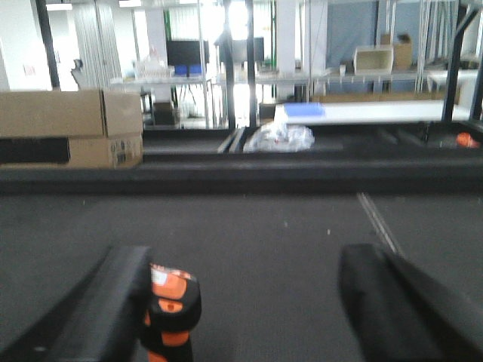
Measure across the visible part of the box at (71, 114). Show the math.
Physical span ≈ 12.1 cm
Opposite edges: (71, 92), (71, 136)
Span in pixels = 136 − 92 = 44 px
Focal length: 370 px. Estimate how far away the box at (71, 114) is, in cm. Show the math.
Distance from the camera = focal length × physical span / span in pixels = 370 × 12.1 / 44 = 101.8 cm
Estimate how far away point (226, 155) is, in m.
1.232
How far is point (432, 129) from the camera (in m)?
1.829
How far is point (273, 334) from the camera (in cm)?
51.6
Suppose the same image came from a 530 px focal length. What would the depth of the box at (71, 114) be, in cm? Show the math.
Distance from the camera = focal length × physical span / span in pixels = 530 × 12.1 / 44 = 145.8 cm
